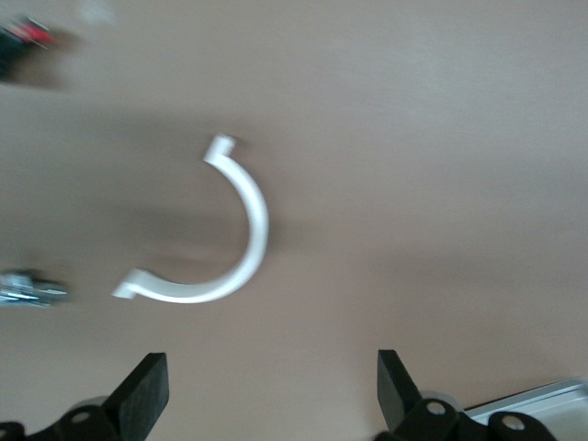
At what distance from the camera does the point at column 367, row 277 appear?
Its depth is about 15in.
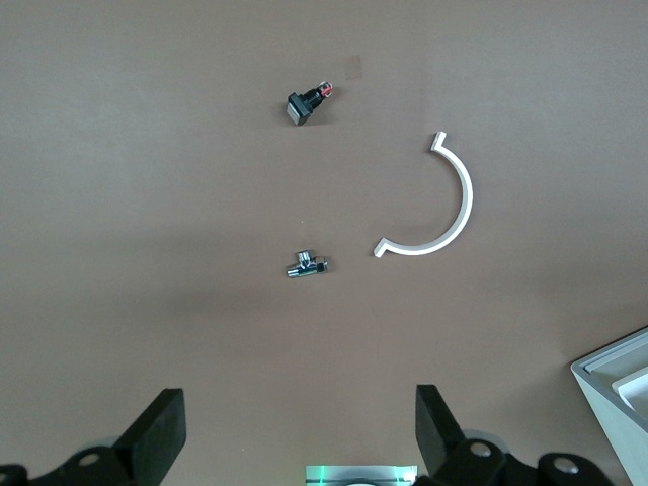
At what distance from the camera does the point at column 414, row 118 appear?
Its depth is about 21in.
